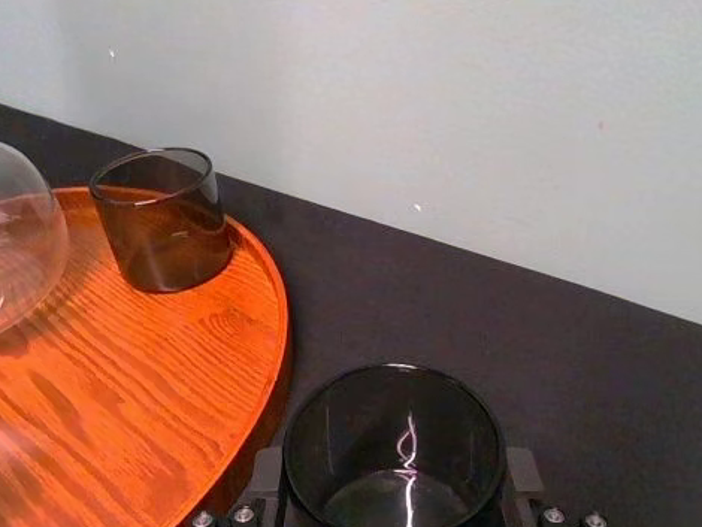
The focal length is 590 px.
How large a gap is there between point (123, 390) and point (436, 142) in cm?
22.1

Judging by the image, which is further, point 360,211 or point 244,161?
point 244,161

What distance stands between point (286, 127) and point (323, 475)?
284 mm

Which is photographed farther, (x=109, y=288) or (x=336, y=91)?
(x=336, y=91)

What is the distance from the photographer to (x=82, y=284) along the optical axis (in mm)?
356

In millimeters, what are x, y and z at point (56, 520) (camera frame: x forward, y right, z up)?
(224, -113, -99)

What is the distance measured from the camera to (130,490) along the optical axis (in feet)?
0.762

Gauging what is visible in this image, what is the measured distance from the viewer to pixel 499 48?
306 mm

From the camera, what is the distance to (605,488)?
222 millimetres

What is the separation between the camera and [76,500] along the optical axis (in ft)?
0.756

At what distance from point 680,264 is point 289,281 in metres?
0.216

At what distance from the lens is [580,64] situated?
0.287 metres

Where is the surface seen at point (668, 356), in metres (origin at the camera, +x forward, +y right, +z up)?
(0.280, 0.156, -0.046)

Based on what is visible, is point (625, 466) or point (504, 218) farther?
point (504, 218)

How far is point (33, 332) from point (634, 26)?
13.32 inches

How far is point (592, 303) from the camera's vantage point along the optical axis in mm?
318

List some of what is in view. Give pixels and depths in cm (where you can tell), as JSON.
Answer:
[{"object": "glass", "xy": [399, 426]}, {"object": "tray", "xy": [268, 320], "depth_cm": 31.5}]

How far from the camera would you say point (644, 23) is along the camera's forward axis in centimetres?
26.3
